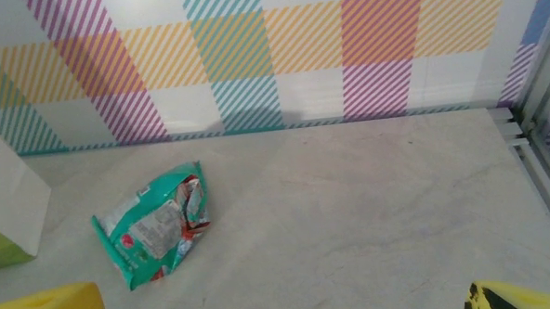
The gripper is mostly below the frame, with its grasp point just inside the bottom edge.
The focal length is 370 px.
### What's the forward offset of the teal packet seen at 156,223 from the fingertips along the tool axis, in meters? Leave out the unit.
0.26

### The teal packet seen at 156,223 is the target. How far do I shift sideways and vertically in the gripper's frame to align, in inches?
5 left / 6 down

